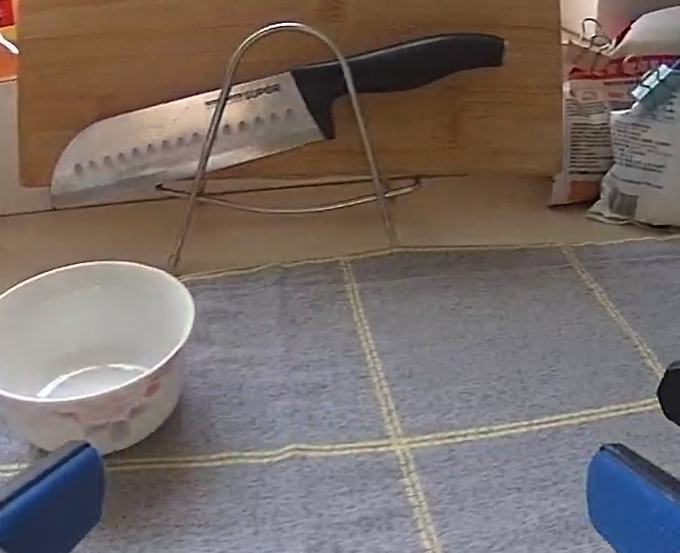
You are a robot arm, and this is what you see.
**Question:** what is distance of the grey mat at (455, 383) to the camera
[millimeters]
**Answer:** 367 mm

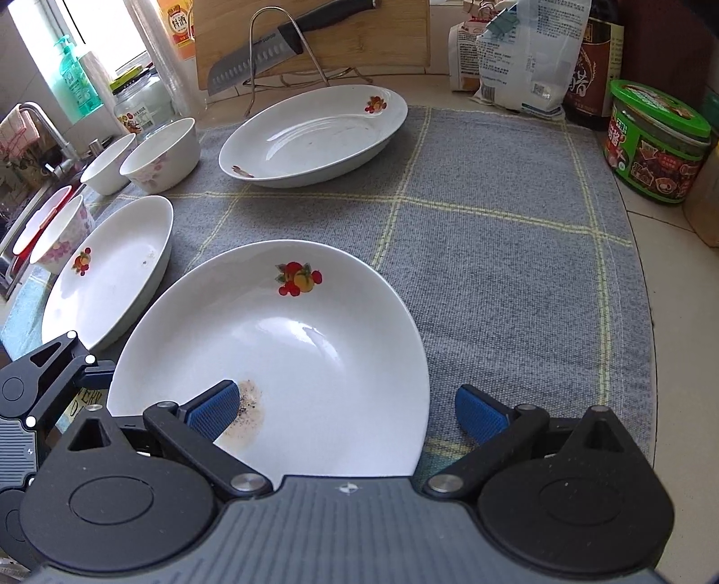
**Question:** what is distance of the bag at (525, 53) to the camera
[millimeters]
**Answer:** 218 mm

